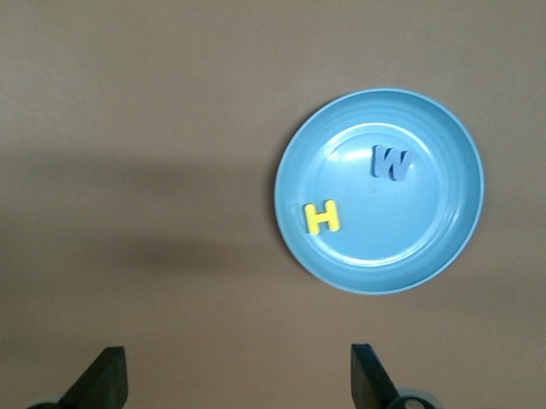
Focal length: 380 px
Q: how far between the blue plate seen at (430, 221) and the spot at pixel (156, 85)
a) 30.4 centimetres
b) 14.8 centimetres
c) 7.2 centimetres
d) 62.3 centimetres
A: a
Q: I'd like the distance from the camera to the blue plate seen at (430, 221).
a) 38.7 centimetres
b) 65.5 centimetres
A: a
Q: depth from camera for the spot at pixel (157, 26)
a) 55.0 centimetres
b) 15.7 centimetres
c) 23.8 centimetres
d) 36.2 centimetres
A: d
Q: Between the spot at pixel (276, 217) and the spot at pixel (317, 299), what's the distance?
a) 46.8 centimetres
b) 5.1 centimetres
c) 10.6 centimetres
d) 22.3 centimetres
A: c
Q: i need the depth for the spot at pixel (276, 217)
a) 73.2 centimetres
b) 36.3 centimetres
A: b
